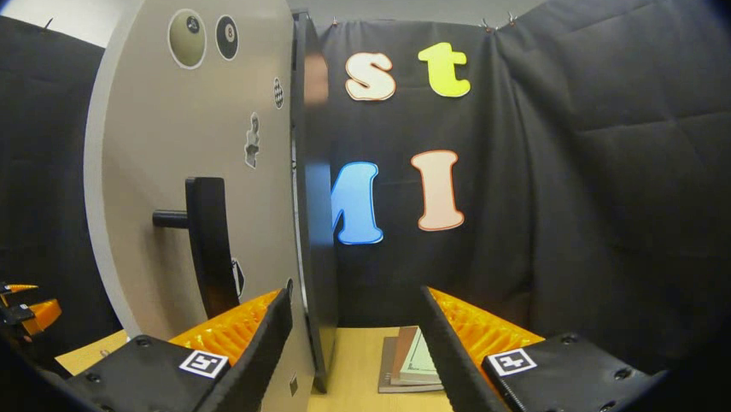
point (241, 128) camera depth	23cm
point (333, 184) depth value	85cm
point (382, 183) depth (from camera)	85cm
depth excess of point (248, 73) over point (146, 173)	12cm
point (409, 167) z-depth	85cm
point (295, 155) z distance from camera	39cm
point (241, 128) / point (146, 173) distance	13cm
